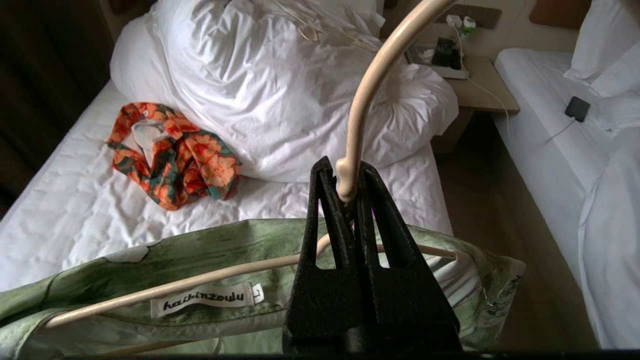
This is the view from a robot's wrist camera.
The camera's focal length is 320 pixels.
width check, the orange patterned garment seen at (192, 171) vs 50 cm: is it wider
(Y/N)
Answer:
N
